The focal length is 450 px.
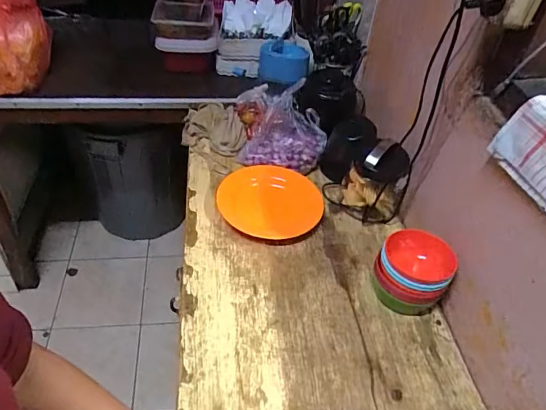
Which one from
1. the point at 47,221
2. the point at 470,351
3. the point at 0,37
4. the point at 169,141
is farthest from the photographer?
the point at 47,221

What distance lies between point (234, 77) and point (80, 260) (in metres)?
0.951

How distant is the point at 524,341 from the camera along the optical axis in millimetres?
600

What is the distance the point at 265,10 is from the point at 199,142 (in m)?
0.465

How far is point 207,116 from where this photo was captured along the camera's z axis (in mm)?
1060

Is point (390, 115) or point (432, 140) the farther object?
point (390, 115)

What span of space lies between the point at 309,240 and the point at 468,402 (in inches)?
14.08

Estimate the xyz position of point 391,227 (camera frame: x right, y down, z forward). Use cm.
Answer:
(23.4, 4.3, 90.8)

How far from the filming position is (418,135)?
0.799 m

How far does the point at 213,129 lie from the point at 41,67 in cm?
49.9

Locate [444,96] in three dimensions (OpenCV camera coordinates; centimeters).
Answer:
(28.0, -17.9, 74.9)

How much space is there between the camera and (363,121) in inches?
38.07

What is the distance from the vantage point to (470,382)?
0.707 meters

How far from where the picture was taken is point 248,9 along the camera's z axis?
1.211m

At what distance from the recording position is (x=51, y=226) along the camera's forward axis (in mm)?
1739

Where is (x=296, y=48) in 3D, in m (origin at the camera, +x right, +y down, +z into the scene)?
(0.060, -0.398, 1.127)

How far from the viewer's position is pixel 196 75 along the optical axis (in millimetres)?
1214

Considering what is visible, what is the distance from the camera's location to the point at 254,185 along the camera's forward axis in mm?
955

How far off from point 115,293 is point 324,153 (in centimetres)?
99.8

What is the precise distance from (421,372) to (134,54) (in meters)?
1.085

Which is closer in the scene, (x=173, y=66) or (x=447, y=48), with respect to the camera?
(x=447, y=48)

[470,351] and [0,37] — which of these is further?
[0,37]

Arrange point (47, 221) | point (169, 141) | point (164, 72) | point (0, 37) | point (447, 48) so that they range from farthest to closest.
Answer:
1. point (47, 221)
2. point (169, 141)
3. point (164, 72)
4. point (0, 37)
5. point (447, 48)
